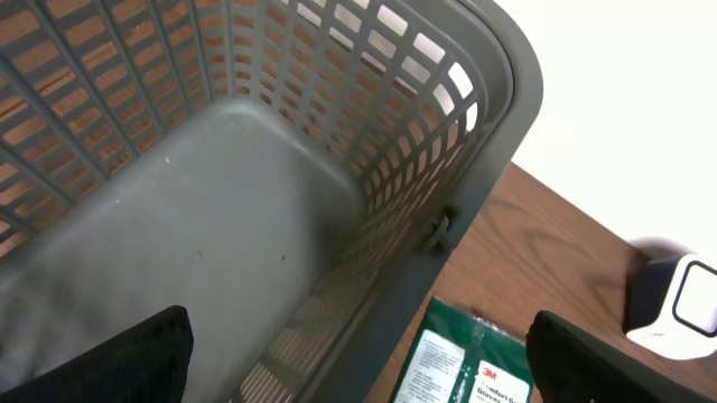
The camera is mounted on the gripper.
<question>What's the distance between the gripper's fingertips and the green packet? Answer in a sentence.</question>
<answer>That's about 360 mm.</answer>
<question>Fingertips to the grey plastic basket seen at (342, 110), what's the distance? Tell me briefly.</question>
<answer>313 mm away.</answer>
